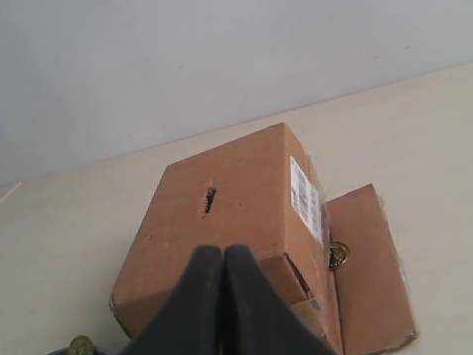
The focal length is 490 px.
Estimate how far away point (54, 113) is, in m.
0.868
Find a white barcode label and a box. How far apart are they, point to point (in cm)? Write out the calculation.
White barcode label: pixel (306, 204), depth ≈ 37.9 cm
Box: pixel (248, 190), depth ≈ 37.6 cm
Offset in the image plane ≈ 4.6 cm
Depth offset = 37.9 - 37.6 = 0.3 cm
Distance = √(offset in the image plane² + depth offset²) = √(4.6² + 0.3²) = 4.6 cm
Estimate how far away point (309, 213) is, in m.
0.375
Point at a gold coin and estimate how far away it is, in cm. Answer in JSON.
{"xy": [80, 353], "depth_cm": 45.8}
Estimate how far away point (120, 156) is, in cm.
88.2
